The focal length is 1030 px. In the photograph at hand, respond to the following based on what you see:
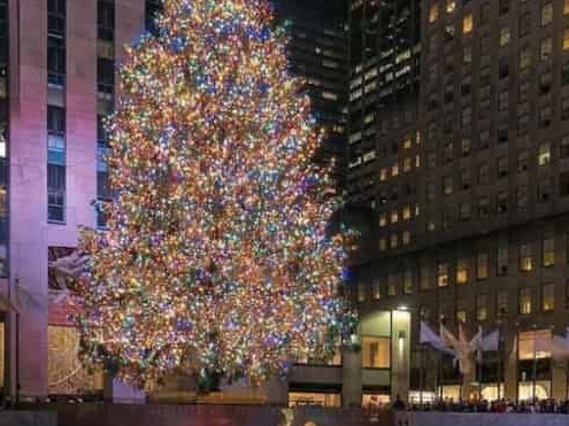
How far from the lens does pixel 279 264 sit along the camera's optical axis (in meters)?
34.9

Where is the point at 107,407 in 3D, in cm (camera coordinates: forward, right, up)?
(3311, -568, -624)

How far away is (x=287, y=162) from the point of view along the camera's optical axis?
116 ft

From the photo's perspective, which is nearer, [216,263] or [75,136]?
[216,263]

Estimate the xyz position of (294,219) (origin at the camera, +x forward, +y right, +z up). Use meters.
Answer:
(35.25, 0.35, -0.24)

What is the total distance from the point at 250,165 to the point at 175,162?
2.49 m

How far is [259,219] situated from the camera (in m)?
34.7

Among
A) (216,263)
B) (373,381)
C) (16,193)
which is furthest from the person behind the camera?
(373,381)

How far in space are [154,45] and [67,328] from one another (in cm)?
1900

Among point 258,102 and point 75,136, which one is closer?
point 258,102

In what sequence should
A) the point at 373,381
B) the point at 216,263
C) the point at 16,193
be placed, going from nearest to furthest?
the point at 216,263 → the point at 16,193 → the point at 373,381

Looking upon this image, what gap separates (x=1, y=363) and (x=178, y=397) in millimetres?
14522

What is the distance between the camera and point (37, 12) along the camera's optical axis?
50.2 meters

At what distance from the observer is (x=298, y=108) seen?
36.4 meters

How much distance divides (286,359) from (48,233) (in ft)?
57.6

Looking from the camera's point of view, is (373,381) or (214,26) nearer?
(214,26)

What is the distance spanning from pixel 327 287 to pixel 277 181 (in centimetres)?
407

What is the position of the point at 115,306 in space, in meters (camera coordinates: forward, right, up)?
(34.41, -5.61, -3.10)

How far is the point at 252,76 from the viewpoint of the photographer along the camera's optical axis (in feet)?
117

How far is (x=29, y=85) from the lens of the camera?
162 ft

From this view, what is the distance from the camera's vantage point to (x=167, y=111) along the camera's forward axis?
35.0 m

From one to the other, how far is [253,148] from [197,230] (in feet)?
11.2

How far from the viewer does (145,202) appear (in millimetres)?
34572
